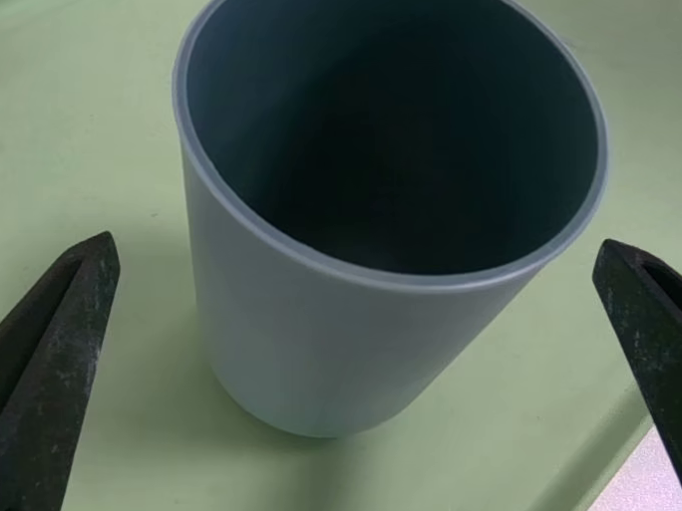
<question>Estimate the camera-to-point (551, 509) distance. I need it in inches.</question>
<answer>around 7.1 in</answer>
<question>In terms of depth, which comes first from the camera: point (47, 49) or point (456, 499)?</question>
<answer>point (456, 499)</answer>
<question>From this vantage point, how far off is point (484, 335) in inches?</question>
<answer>around 8.1 in</answer>
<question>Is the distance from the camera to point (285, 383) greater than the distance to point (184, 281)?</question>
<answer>no</answer>
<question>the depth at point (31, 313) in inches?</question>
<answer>around 3.7 in</answer>
